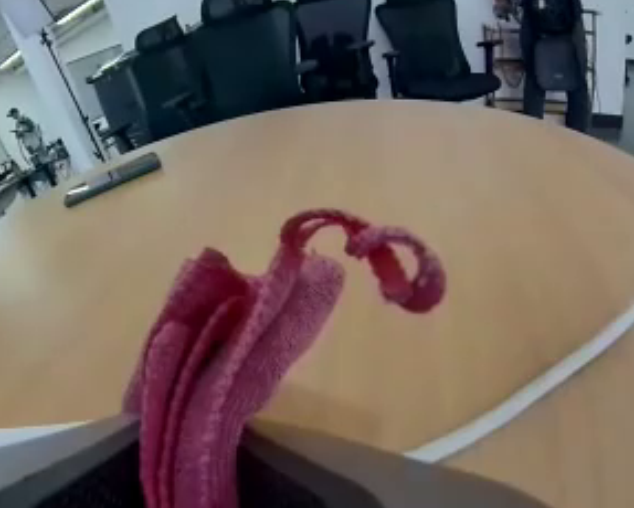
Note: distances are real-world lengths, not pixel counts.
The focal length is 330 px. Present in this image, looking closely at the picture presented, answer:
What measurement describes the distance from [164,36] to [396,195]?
204.1 cm

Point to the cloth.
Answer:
[226, 356]

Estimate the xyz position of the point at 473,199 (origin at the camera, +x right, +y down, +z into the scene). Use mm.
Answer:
(129, -42, 283)

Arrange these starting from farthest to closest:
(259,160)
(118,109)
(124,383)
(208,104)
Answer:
(118,109)
(208,104)
(259,160)
(124,383)

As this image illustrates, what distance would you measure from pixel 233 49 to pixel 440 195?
1592 millimetres

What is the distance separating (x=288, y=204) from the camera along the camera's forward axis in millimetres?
311

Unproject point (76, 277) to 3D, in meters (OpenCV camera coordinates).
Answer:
(-0.216, 0.023, 0.250)

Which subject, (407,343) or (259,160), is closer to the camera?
(407,343)

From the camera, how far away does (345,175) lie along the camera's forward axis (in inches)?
13.61

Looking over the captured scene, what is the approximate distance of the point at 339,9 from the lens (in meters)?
1.75

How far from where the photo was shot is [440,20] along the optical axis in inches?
77.33

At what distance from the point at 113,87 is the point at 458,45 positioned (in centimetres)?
232.9

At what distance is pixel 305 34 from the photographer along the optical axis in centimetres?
186.8

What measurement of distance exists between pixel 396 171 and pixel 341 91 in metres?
1.92

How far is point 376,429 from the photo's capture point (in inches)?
5.64

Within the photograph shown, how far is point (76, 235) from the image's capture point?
32.3 centimetres

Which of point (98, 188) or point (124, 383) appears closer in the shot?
point (124, 383)

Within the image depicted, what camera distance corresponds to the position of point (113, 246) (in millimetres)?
288
